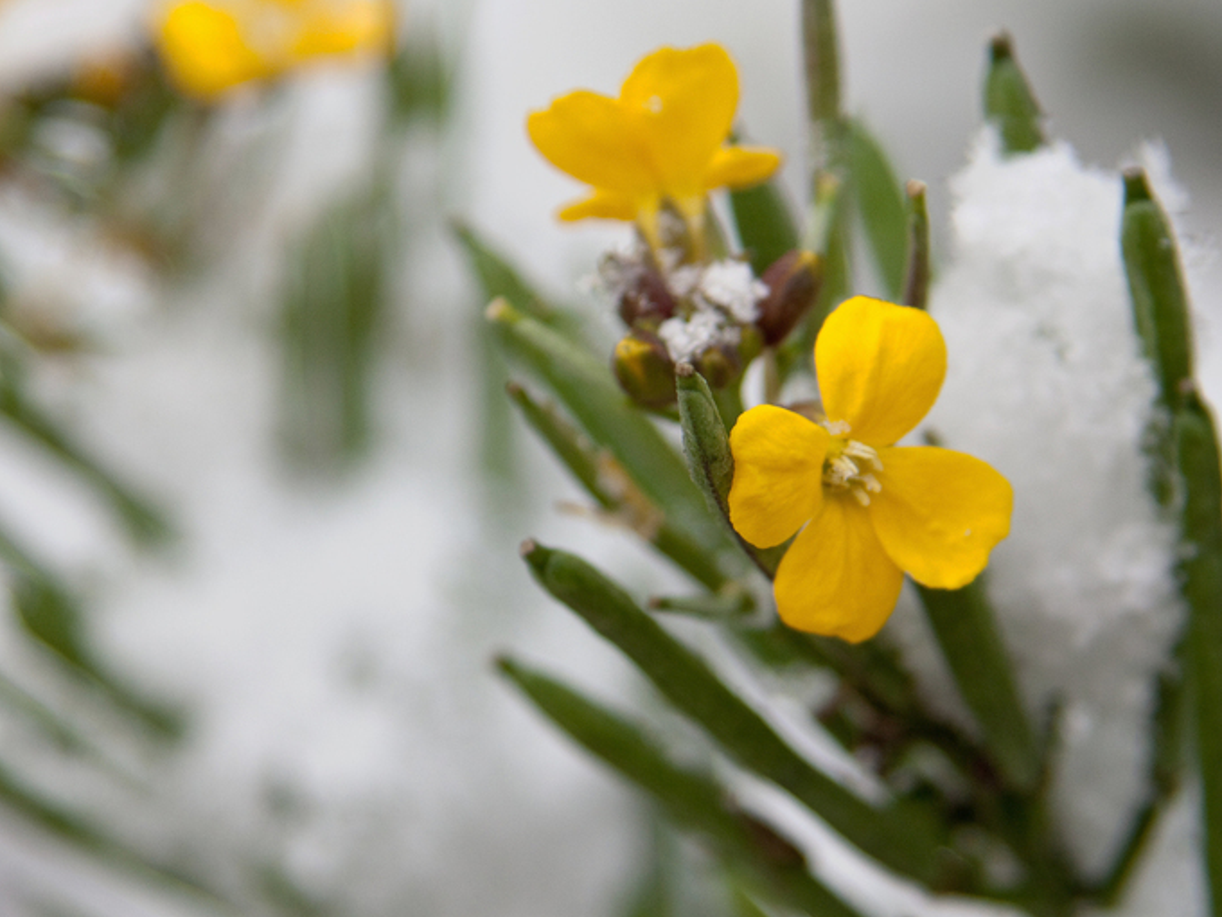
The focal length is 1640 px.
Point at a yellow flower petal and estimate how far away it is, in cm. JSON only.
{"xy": [879, 367], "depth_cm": 6.5}
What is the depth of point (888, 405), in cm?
6.6
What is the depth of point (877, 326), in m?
0.07
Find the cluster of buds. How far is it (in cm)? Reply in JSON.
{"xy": [699, 315], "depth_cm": 7.3}
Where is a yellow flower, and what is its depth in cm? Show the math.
Position in the image: (865, 479)
Opposite edges: (854, 641), (876, 299)
Span in the image = √((876 − 854)² + (641 − 299)²) = 343 px
True span ≈ 1.4 cm
Distance from the camera = focal length × true span / span in the image = 1640 × 1.4 / 343 = 6.7 cm
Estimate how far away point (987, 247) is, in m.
0.08
